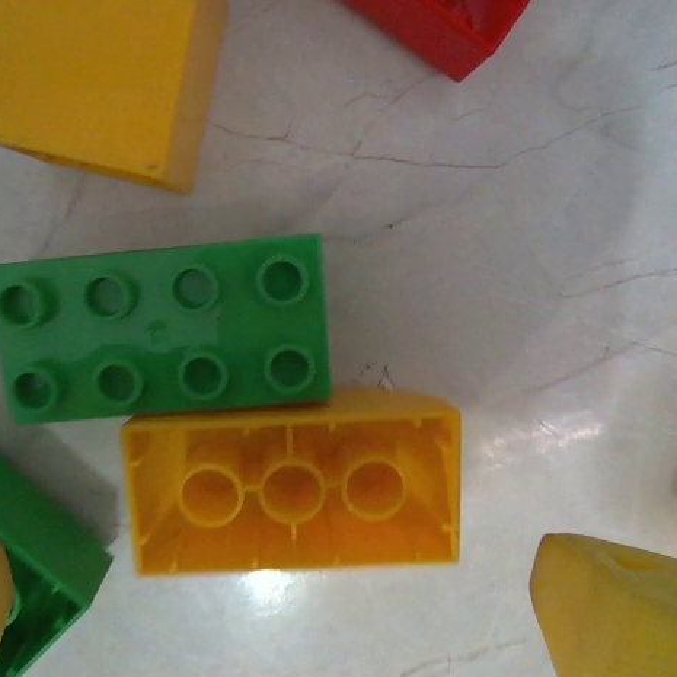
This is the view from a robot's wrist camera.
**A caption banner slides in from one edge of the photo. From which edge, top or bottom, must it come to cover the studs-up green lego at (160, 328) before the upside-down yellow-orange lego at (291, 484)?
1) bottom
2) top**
2)

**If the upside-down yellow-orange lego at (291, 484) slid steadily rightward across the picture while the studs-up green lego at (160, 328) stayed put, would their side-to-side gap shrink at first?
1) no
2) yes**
1)

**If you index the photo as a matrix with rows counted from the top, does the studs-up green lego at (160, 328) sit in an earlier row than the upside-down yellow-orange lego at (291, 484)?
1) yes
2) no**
1)

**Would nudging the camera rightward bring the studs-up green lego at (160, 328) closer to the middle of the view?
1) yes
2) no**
2)

